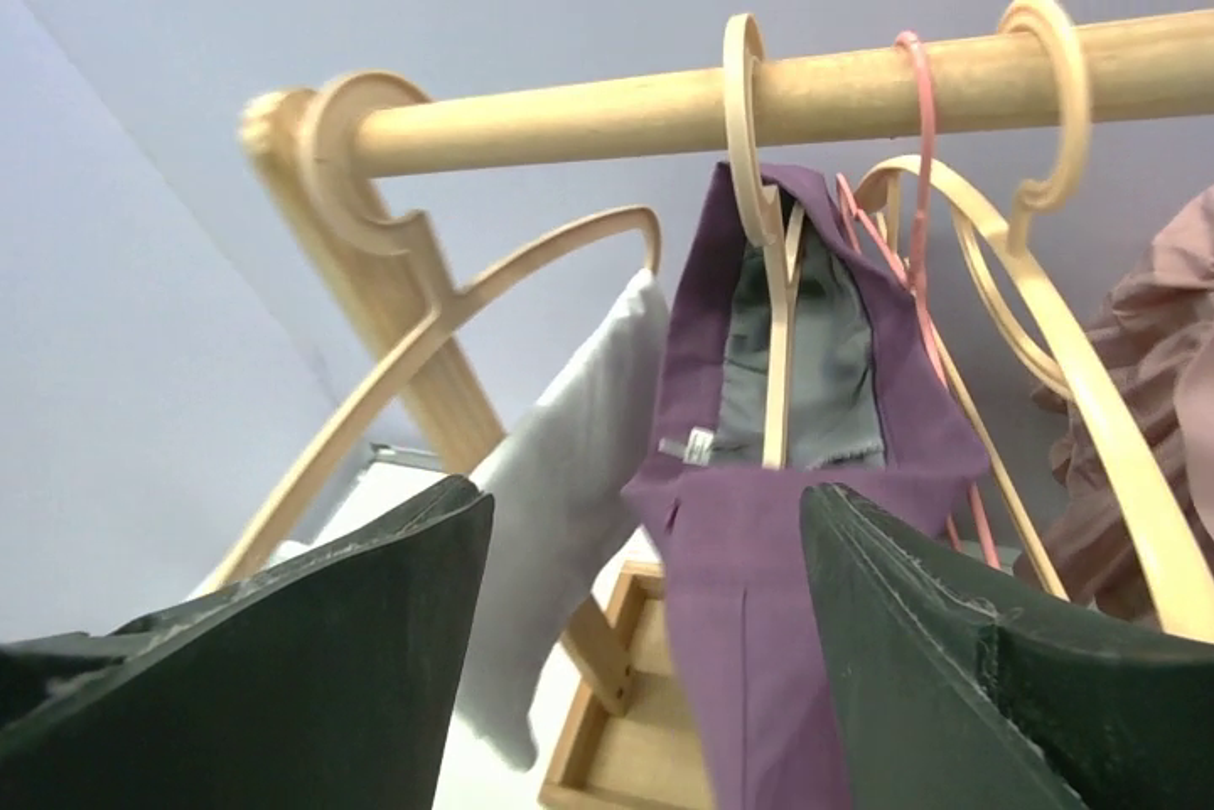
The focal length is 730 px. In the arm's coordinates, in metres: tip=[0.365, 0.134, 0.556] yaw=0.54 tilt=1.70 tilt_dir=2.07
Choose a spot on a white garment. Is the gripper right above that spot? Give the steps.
White garment: at (553, 473)
Going straight down, the gripper lands at: (739, 742)
Error right in the picture ≈ -0.114 m
Error up in the picture ≈ 0.215 m
Picture right, in the arm's axes = (cos(yaw), sin(yaw)) = (cos(0.54), sin(0.54)) = (0.858, 0.514)
Picture up, in the arm's axes = (-sin(yaw), cos(yaw)) = (-0.514, 0.858)
Move = error right × picture right + error up × picture up = -0.114 × (0.858, 0.514) + 0.215 × (-0.514, 0.858) = (-0.208, 0.126) m
New position = tip + move = (0.365, 0.134) + (-0.208, 0.126) = (0.157, 0.260) m
Length of the move = √((-0.208)² + 0.126²) = 0.243 m
Lined up (within 0.02 m)? 0.243 ≥ 0.02, so no
